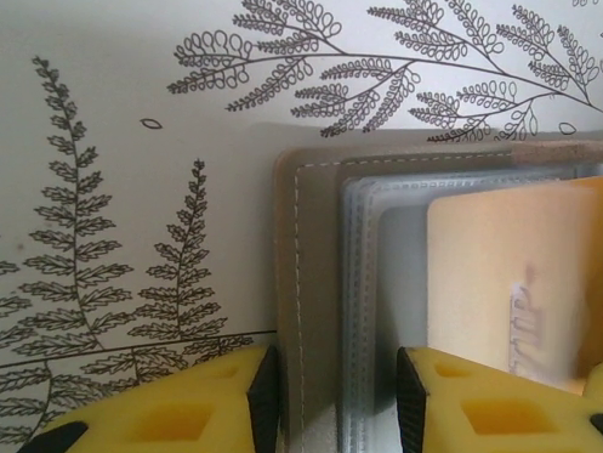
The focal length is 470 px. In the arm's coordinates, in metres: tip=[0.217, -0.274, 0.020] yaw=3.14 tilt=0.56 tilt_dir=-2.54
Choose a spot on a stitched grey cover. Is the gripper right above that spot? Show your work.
Stitched grey cover: at (311, 267)
Spot straight below the gripper: (338, 368)
Gap right in the image: about -0.006 m
Gap up in the image: about 0.022 m
Image right, in the arm's axes = (cos(yaw), sin(yaw)) = (cos(3.14), sin(3.14)) = (-1.000, 0.002)
Image up, in the arm's axes = (-sin(yaw), cos(yaw)) = (-0.002, -1.000)
Move = gap right * image right + gap up * image up = -0.006 * (-1.000, 0.002) + 0.022 * (-0.002, -1.000) = (0.006, -0.022) m
Target = tip + move = (0.217, -0.274) + (0.006, -0.022) = (0.223, -0.296) m
Distance to move = sqrt(0.006^2 + (-0.022)^2) = 0.023 m
Lined up (within 0.02 m)? 0.023 >= 0.02, so no
